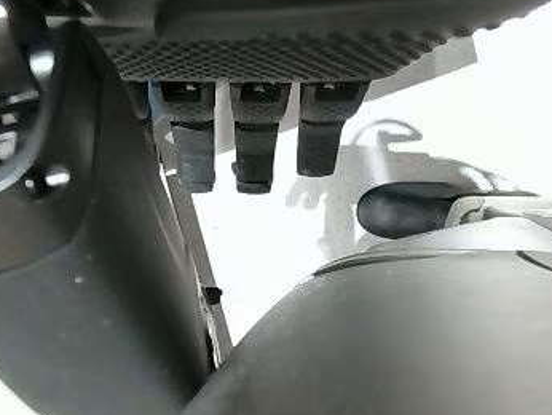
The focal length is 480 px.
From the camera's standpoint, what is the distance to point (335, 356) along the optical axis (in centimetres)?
8.8

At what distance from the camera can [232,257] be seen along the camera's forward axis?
2.581 feet

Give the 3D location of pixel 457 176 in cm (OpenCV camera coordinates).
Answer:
(22.7, -3.6, 66.0)

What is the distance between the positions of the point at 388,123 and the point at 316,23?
25.28 inches

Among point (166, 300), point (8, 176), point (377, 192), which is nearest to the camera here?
point (8, 176)

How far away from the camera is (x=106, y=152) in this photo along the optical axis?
0.173ft

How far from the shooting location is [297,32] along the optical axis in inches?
2.67

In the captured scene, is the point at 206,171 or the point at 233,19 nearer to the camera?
the point at 233,19

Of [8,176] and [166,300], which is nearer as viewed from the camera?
[8,176]

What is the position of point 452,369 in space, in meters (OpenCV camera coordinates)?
(0.030, 0.028, 0.084)

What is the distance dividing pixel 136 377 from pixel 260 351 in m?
0.03

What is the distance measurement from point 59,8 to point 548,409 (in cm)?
8.5

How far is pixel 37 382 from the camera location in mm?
63

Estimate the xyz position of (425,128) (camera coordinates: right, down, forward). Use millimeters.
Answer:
(188, -98, 672)

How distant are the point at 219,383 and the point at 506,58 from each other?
667 millimetres

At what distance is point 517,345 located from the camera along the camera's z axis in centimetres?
9.5

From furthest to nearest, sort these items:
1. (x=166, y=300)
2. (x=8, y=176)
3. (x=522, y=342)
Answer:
(x=522, y=342)
(x=166, y=300)
(x=8, y=176)

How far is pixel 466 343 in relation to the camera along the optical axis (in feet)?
0.30

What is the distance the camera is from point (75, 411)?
70mm

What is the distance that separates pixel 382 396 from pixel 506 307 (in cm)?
5.2

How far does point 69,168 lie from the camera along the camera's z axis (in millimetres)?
48

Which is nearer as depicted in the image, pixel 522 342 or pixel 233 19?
pixel 233 19

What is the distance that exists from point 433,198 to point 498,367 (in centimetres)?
50.9
